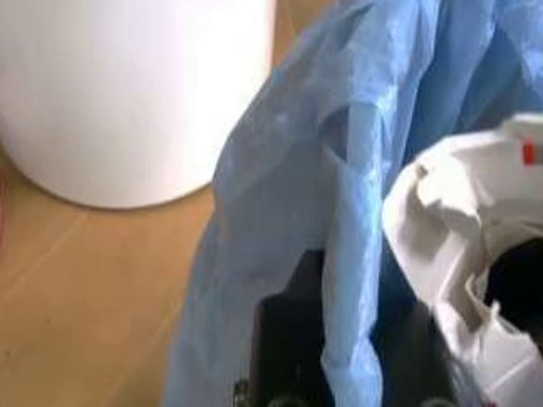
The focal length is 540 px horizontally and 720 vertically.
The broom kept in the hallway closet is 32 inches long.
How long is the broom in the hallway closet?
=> 32 inches
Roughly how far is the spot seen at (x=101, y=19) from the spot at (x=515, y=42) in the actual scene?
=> 390 mm
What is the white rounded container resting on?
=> It is resting on a tan, tiled-looking floor.
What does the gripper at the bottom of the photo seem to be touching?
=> Thin blue plastic
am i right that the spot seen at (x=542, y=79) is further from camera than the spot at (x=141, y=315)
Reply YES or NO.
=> NO
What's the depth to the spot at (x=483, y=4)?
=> 146 mm
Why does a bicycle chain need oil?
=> Oil reduces friction and wear between the moving links and helps keep rust away.
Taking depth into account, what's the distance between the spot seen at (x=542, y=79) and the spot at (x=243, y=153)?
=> 92 mm
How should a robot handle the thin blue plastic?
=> Grip a gathered fold of it and move slowly so that it doesn't tear or snag.
